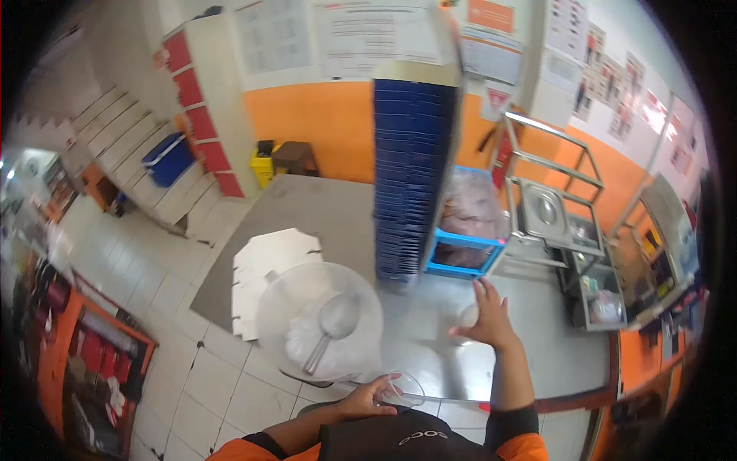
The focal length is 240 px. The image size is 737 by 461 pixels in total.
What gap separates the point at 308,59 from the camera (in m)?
1.281

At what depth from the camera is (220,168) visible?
181.0cm

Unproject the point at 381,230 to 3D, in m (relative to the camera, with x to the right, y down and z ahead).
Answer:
(0.058, 0.003, 0.488)

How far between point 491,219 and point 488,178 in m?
0.159

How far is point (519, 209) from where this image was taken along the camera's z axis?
480 millimetres

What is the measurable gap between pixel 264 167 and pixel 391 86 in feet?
5.727

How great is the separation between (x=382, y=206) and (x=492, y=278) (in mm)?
475

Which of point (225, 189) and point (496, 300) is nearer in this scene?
point (496, 300)

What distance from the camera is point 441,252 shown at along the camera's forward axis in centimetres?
65.1

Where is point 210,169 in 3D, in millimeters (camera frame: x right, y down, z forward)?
(-1310, -552, 1826)

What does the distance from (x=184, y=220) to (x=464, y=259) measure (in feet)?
7.708

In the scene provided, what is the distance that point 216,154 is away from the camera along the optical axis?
1673mm

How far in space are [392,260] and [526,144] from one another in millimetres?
1255

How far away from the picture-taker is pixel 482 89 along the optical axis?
1.145 metres

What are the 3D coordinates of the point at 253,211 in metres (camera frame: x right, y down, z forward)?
(-0.394, -0.072, 0.870)

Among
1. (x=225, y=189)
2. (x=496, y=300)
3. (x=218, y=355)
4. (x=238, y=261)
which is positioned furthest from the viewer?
(x=225, y=189)

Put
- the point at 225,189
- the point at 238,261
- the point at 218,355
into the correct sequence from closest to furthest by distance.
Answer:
the point at 238,261 → the point at 218,355 → the point at 225,189

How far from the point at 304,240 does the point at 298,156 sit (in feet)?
4.208

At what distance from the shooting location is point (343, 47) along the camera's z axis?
1.245 meters

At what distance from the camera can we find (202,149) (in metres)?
1.688

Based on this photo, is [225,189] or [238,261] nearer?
[238,261]

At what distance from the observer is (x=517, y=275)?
0.605 metres

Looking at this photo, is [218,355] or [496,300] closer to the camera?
[496,300]
